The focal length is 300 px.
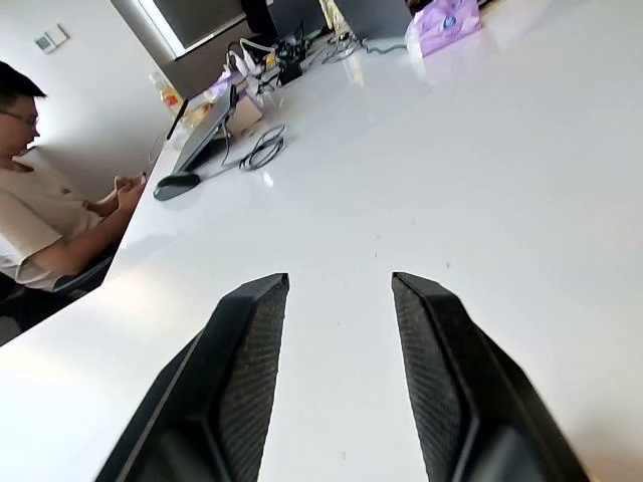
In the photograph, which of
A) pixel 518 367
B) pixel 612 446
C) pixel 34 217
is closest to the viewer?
pixel 518 367

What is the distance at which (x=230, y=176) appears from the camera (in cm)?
57.8

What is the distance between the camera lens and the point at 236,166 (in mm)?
606

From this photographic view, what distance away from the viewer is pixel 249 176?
1.747ft

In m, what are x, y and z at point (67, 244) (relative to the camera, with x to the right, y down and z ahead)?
(-0.740, -0.046, 0.857)

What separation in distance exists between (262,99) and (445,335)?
100.4cm

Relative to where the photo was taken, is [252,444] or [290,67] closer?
[252,444]

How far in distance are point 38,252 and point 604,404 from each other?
1150mm

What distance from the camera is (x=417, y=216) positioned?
0.28 m

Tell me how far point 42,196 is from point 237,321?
119.6cm

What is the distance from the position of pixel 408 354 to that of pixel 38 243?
110.3 cm

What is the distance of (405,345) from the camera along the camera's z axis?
0.09 m

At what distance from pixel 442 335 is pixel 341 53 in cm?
103.5

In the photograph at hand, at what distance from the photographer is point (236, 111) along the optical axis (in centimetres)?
74.2

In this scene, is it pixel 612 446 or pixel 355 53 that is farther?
pixel 355 53

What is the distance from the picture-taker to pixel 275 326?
0.08 m

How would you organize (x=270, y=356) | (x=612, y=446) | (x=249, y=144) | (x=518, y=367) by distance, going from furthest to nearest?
1. (x=249, y=144)
2. (x=612, y=446)
3. (x=270, y=356)
4. (x=518, y=367)

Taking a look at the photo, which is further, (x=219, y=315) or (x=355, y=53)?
(x=355, y=53)

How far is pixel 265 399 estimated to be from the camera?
7.5 centimetres

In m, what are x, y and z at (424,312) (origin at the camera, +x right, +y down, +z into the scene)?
(0.021, 0.012, 0.070)

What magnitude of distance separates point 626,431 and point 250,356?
169mm

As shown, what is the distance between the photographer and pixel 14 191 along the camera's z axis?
0.85 metres

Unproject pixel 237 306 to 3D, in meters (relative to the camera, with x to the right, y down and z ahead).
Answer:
(-0.022, 0.011, 0.071)
